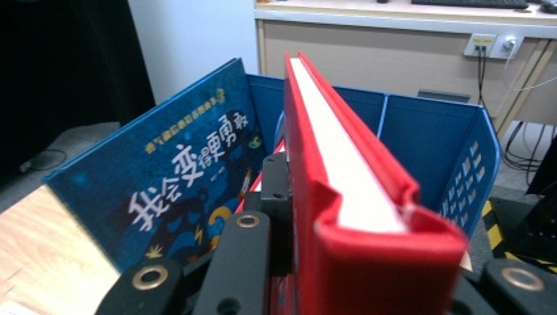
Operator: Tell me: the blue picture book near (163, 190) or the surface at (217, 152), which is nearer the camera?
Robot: The blue picture book near (163, 190).
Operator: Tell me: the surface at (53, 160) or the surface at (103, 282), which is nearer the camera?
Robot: The surface at (103, 282).
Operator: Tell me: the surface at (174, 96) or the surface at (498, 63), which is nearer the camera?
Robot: The surface at (174, 96).
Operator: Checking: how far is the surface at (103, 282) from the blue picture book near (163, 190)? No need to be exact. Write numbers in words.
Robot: Twenty-nine centimetres.
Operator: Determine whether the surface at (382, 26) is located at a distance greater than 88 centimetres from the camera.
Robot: Yes.
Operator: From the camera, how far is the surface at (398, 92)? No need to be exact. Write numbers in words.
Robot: One hundred thirty-six centimetres.
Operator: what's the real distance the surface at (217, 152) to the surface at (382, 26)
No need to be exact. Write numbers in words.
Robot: One hundred eighteen centimetres.
